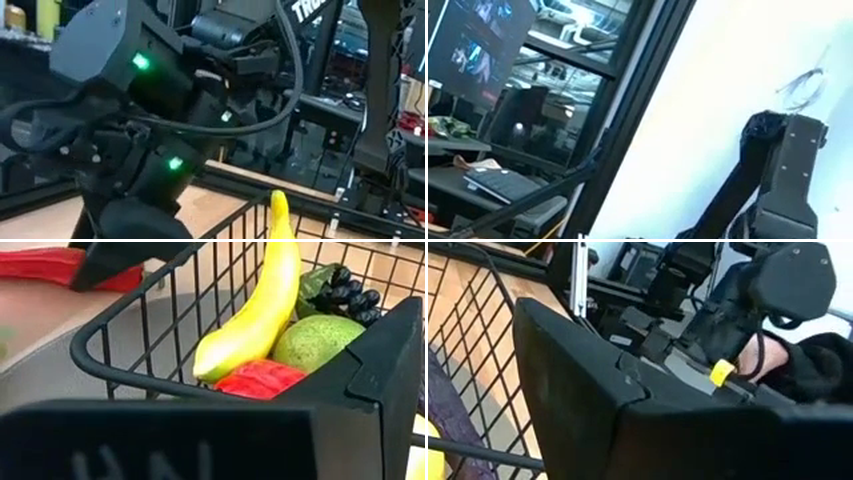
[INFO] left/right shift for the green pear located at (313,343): 0.09 metres left
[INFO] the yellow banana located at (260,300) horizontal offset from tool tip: 0.13 metres left
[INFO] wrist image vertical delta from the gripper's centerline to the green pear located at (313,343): 0.12 metres down
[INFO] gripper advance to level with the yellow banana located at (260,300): 0.18 metres
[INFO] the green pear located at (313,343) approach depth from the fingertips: 0.17 metres
